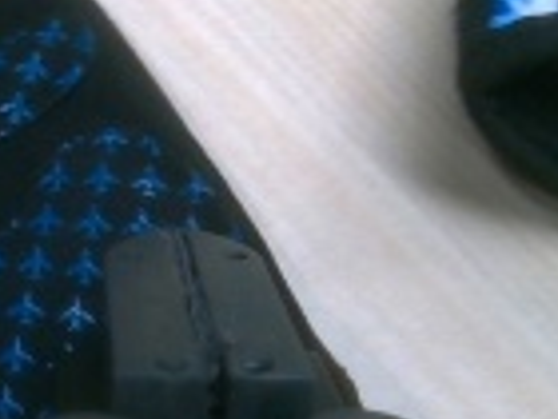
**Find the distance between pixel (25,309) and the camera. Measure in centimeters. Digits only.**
9.8

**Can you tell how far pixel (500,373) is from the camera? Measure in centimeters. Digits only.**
12.8

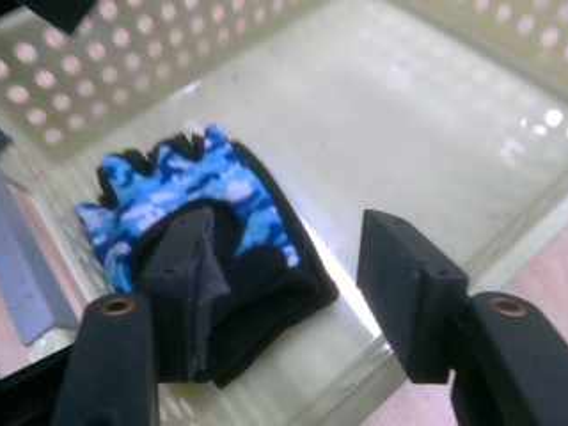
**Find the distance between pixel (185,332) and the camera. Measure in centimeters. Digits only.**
7.0

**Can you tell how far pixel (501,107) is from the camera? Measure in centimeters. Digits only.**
23.6

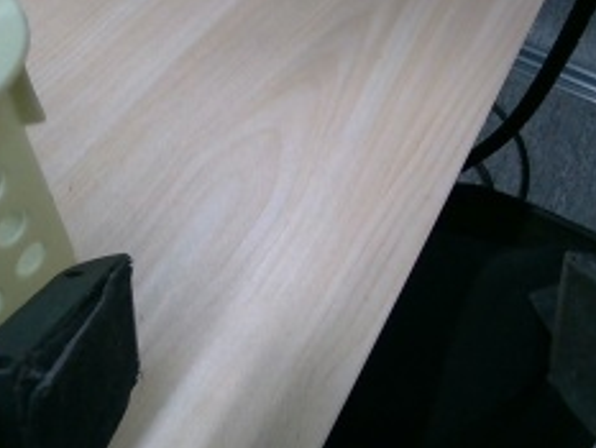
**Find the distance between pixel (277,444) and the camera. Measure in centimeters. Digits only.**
13.8

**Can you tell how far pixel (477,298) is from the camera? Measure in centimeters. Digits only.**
28.6

